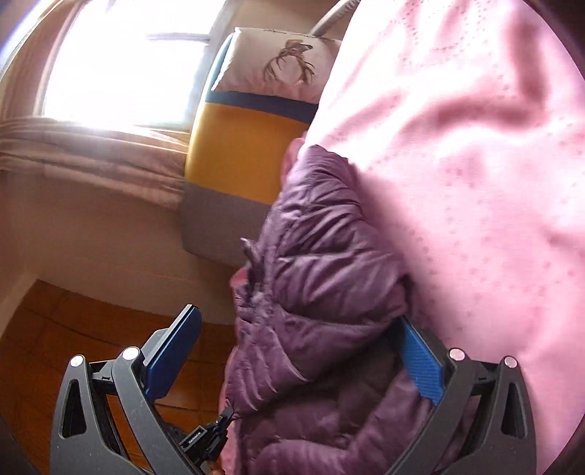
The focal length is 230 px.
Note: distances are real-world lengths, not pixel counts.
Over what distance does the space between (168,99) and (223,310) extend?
148.8cm

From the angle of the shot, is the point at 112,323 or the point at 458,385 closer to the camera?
the point at 458,385

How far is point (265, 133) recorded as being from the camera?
0.792m

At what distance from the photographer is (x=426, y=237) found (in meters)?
0.102

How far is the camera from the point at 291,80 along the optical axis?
23.98 inches

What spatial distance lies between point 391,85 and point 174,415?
5.090 feet

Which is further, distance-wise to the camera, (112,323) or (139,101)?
(112,323)

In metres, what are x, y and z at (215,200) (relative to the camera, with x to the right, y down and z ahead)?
(-0.338, -0.193, 0.930)

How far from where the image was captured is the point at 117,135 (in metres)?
0.740

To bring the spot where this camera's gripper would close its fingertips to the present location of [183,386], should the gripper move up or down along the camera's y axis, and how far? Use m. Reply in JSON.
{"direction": "down", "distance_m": 0.860}

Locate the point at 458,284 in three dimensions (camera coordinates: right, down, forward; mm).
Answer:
(73, 17, 79)

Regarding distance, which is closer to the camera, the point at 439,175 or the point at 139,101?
the point at 439,175

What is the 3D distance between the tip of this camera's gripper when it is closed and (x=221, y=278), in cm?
140.8

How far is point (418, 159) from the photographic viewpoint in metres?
0.110

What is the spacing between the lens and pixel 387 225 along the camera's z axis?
0.441 ft

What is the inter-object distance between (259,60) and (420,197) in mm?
789

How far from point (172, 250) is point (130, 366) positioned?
139.8 centimetres

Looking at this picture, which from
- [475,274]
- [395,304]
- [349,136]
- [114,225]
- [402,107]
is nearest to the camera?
[475,274]

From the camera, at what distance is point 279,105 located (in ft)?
2.382

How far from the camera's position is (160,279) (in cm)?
135.2

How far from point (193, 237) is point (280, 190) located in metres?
0.500

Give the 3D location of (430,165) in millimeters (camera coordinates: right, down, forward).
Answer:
(76, -44, 102)

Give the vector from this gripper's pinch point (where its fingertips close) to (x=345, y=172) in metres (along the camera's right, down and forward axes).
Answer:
(0.038, -0.091, 0.030)

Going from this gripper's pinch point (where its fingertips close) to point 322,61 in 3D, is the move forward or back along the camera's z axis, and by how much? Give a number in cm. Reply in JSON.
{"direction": "forward", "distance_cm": 42.9}

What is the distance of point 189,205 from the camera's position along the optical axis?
3.140ft

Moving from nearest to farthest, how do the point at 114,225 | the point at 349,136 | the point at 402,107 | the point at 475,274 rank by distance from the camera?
the point at 475,274 < the point at 402,107 < the point at 349,136 < the point at 114,225

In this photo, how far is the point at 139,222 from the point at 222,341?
1.051m
